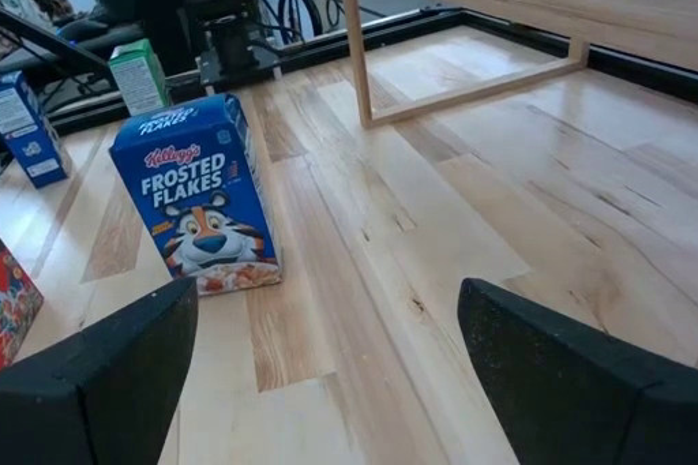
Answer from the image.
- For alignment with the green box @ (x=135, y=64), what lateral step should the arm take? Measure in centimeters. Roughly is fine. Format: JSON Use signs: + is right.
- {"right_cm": -18}
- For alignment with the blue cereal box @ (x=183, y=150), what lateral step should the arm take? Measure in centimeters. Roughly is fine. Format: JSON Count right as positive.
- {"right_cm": -7}
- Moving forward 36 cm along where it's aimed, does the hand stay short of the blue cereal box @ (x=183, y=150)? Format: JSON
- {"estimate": false}
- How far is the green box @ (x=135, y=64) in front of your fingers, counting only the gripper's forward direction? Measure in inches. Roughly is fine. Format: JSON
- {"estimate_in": 16}
